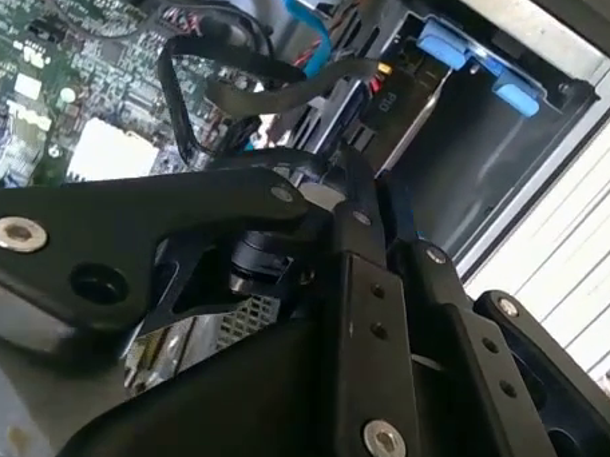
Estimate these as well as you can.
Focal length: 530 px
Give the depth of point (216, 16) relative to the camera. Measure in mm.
Estimated at 294 mm.

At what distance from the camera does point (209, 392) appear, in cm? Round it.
7 cm, roughly.

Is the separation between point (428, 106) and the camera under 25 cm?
Yes

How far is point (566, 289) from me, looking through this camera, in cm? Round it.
Somewhere near 41 cm.

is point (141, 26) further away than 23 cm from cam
Yes

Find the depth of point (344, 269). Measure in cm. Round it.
I'd estimate 10 cm.

